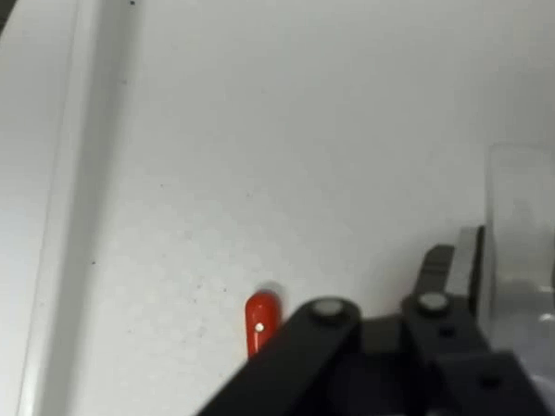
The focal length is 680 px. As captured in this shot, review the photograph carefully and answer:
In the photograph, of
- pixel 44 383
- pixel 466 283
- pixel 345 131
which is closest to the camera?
pixel 466 283

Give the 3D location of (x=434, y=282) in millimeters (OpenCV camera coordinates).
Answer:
(33, 16, 139)

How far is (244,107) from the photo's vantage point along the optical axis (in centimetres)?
36.1

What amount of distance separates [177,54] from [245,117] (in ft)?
0.153

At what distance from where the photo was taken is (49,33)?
0.379 meters

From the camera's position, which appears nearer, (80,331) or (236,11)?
(236,11)

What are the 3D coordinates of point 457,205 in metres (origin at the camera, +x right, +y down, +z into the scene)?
(0.094, -0.001, 0.348)

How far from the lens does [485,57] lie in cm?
33.2

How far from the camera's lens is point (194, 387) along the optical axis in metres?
0.393

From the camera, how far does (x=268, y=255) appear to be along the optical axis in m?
0.372

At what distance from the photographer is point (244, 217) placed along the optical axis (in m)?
0.371

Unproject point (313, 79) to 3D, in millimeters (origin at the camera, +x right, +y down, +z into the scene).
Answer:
(19, -66, 351)

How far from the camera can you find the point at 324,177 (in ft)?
1.177

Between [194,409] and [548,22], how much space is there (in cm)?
28.3

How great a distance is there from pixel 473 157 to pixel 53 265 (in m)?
0.221

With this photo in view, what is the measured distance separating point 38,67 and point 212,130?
0.098 metres

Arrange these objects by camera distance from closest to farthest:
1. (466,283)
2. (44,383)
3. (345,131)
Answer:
1. (466,283)
2. (345,131)
3. (44,383)

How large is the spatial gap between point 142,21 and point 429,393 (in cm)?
30.1

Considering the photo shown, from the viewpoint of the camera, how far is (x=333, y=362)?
0.109m

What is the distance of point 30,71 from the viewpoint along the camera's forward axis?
38.5 cm

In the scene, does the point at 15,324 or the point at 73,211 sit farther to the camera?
the point at 15,324

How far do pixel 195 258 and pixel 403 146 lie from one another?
127 mm

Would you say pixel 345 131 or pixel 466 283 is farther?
pixel 345 131
